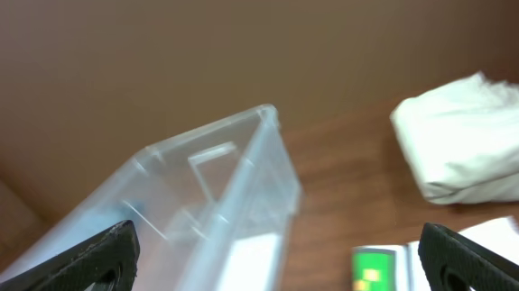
Operator: how far do the fingers have to go forward to get to the cloth seen at (488, 139)
I need it in millimetres.
Robot: 178
Operator: how much left or right till im lined up with the cloth seen at (488, 139)
I need it in millimetres.
Robot: right: 192
